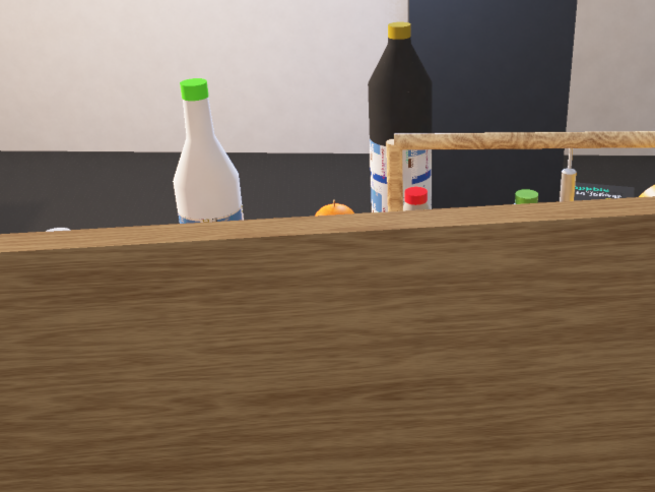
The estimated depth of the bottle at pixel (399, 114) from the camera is one hundred nine centimetres.
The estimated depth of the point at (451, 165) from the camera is two hundred forty-nine centimetres.
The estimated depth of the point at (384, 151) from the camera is one hundred twelve centimetres.
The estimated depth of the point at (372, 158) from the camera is one hundred fifteen centimetres.
